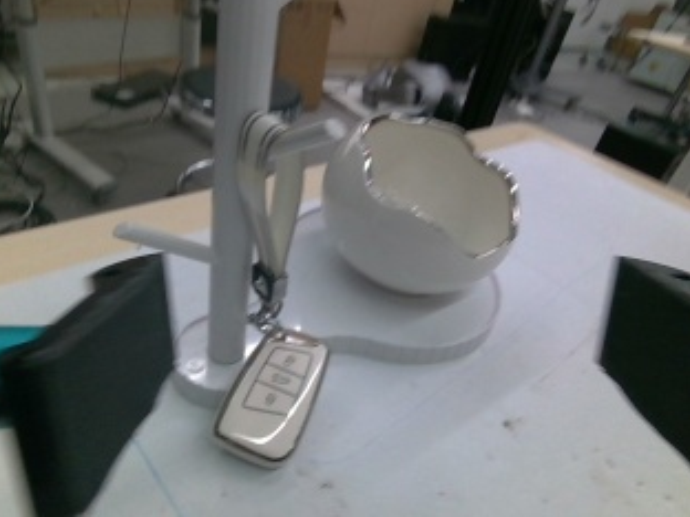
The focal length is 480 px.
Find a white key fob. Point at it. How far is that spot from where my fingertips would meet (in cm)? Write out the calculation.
Where the fingertips would meet: pixel (379, 283), depth ≈ 11.4 cm
White key fob: pixel (268, 403), depth ≈ 23.3 cm
Ahead = object depth - fingertip depth = 23.3 - 11.4 = 11.9 cm
Right of the fingertips ≈ -4.4 cm
Down from the fingertips ≈ 6.6 cm
Straight-line distance = √(ahead² + right² + down²) = √(11.9² + (-4.4)² + 6.6²) = 14.3 cm
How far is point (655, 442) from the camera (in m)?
0.29
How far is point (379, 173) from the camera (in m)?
0.34
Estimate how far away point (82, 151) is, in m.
1.70
